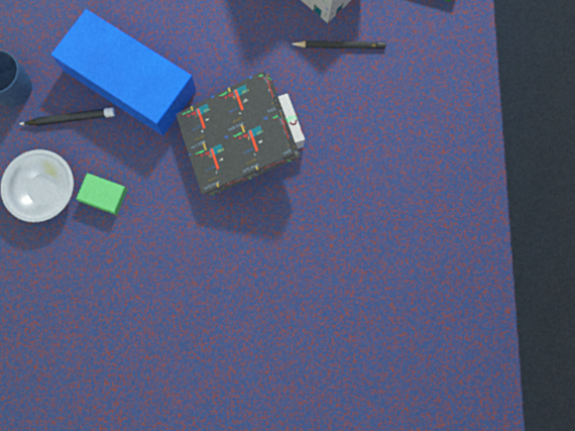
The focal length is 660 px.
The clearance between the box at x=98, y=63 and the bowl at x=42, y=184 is 9.1 cm.
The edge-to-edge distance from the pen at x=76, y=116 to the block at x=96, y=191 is 7.1 cm.
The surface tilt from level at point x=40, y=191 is 0 deg.
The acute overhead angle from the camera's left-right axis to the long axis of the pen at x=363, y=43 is 1 deg.
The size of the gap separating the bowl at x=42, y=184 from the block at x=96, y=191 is 0.6 cm.
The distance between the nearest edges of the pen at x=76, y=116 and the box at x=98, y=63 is 0.5 cm.
